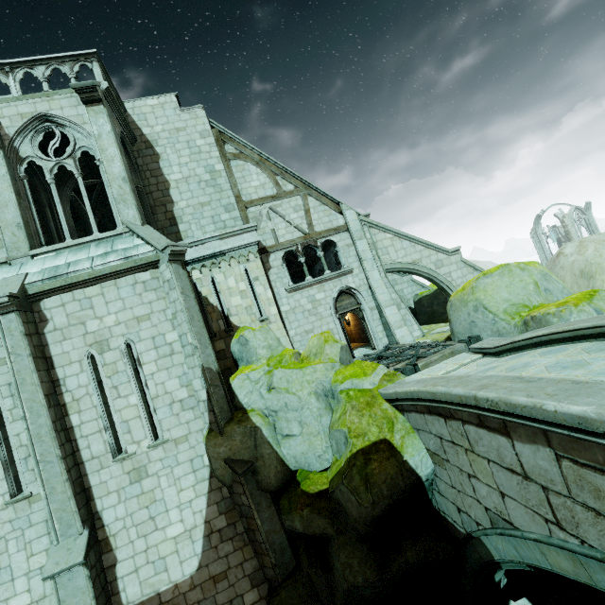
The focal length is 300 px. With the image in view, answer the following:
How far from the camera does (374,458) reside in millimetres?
6133

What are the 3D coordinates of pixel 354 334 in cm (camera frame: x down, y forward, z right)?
(206, 1969, 341)

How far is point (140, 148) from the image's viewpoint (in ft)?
42.9

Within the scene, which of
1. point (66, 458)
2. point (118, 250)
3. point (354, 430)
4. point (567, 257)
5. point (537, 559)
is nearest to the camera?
point (537, 559)

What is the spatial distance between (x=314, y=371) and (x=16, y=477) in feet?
27.1

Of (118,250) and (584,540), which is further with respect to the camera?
(118,250)

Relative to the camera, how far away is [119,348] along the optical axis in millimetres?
8609

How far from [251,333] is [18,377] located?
5977mm

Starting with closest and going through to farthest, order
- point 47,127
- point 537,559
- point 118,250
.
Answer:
point 537,559, point 118,250, point 47,127

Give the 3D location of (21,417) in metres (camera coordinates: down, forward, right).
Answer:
(2.84, 7.49, -6.96)

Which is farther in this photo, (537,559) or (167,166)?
(167,166)

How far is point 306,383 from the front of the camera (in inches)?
316

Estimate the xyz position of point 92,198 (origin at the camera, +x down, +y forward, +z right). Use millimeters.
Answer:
(-5093, 14883, -10348)

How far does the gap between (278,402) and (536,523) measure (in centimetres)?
592

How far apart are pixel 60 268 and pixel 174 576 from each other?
885cm

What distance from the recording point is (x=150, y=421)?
8.69 m

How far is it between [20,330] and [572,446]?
11.0m

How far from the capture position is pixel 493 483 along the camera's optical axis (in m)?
4.48

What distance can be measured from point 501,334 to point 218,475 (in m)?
9.11

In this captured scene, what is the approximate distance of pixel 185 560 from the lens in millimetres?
7988

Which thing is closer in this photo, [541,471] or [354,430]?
[541,471]

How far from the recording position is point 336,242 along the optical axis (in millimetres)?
14711

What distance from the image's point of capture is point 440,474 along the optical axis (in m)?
5.95
